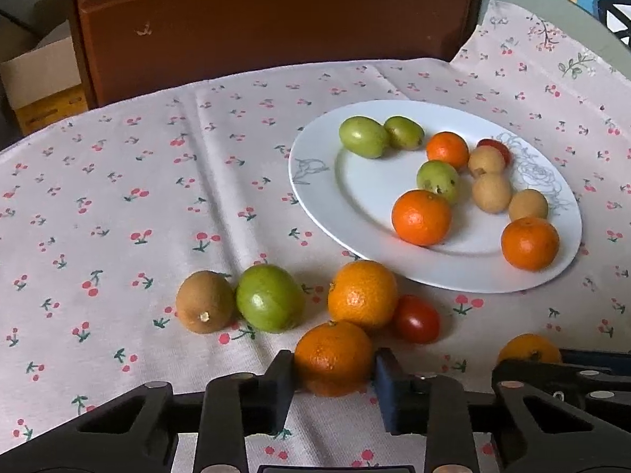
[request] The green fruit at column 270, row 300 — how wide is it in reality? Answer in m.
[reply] 0.030 meters
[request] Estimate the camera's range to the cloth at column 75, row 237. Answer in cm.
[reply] 21.1 centimeters
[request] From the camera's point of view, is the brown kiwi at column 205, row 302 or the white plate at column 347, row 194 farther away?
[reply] the white plate
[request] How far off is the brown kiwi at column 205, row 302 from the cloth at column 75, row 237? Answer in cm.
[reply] 12.4 centimeters
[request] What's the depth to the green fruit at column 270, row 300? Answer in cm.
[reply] 16.6 centimeters
